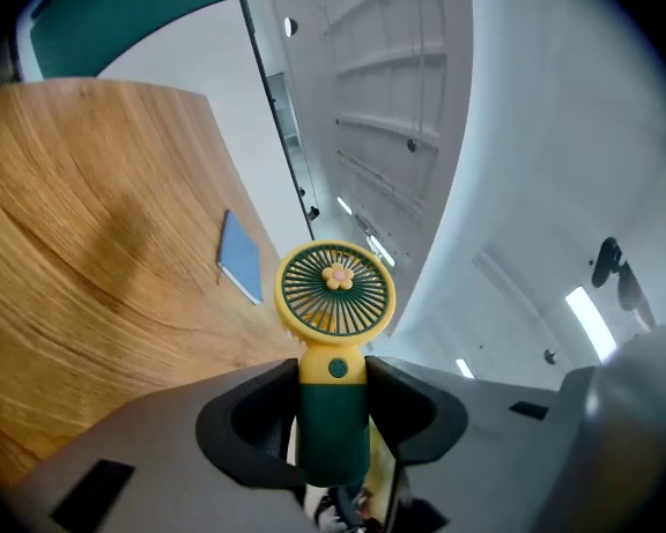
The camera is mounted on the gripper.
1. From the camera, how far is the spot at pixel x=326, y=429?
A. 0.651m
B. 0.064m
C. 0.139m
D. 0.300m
B.
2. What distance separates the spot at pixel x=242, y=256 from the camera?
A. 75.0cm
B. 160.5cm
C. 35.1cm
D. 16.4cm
C.
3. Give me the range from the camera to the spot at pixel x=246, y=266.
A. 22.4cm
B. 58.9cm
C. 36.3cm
C.
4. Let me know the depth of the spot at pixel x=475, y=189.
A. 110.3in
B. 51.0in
B.
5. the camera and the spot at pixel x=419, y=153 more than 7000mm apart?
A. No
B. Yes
A.
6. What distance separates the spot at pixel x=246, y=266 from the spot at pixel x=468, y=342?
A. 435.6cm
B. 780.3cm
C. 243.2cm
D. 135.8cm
A.
